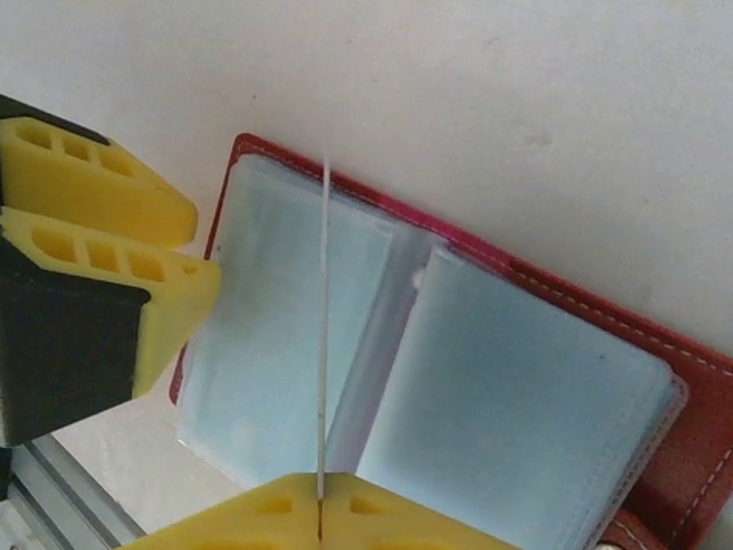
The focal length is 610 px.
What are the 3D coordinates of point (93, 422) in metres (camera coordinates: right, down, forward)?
(-0.127, 0.068, 0.272)

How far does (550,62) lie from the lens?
143 mm

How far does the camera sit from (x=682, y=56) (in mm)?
128

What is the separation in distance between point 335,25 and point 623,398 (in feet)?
0.42

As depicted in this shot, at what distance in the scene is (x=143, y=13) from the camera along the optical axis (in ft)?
0.76

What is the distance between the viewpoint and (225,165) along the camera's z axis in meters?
0.21

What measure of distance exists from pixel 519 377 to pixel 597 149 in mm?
53

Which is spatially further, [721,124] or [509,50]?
[509,50]

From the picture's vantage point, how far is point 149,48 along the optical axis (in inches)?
9.11

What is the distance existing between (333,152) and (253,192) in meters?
0.03

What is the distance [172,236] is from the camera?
7.69 inches

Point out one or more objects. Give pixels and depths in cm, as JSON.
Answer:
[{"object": "open card holder", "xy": [713, 380], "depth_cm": 12.5}]

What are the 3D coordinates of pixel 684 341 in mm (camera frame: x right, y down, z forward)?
(64, 14, 129)

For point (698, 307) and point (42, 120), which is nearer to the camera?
point (698, 307)

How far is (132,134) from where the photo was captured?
0.24 m

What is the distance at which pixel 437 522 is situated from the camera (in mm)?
75

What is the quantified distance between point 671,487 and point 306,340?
0.09 meters
